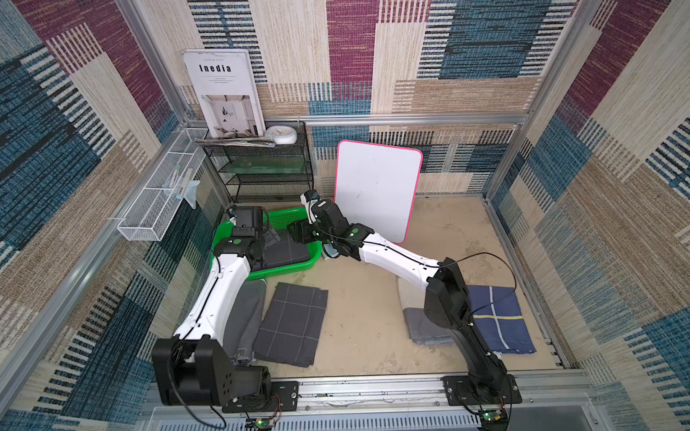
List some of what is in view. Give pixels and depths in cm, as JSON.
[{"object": "black wire shelf rack", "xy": [281, 172], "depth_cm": 95.3}]
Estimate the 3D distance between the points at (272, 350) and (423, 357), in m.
0.45
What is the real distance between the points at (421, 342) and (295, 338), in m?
0.38
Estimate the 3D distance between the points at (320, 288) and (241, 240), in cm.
43.2
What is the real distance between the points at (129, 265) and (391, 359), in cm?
76.1
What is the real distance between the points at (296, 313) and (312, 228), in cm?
31.6
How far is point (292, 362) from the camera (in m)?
0.79
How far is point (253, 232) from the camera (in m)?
0.63
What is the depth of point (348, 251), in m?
0.65
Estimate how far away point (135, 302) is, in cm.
72.7
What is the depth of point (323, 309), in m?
0.90
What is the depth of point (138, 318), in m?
0.74
